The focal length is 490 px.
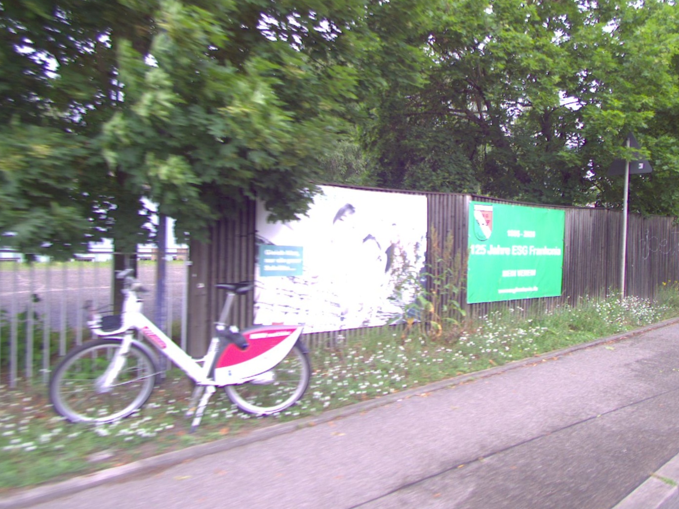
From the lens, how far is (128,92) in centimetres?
329

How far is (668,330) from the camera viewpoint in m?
7.45

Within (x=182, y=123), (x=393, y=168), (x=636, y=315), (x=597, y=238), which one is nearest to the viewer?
(x=182, y=123)

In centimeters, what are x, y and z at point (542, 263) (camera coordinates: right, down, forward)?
(350, 16, 817)

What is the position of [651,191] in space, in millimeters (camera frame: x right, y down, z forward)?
(6268, -1209, 9376)

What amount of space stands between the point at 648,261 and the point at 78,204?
10.7 metres

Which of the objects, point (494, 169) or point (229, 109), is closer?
point (229, 109)

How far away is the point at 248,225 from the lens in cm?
536

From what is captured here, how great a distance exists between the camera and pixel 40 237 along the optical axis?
3672 mm

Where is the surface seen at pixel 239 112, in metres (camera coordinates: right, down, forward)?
(-0.71, -0.98, 3.54)

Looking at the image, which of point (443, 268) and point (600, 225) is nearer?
point (443, 268)

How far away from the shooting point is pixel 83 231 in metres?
4.10

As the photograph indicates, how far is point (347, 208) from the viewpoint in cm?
604

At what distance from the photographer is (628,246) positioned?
9809mm

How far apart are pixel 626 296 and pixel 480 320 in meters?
3.12

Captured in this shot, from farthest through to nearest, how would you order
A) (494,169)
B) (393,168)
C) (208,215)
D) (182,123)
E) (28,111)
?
(494,169), (393,168), (28,111), (208,215), (182,123)

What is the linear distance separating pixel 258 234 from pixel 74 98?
6.69 feet

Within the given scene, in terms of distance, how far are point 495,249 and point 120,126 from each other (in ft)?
18.9

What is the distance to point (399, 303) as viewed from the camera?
21.0 feet

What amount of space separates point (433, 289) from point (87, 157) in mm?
4441

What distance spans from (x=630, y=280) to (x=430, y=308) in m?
6.26

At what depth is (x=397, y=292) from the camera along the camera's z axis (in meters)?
5.94

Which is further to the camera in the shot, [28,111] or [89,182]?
[28,111]
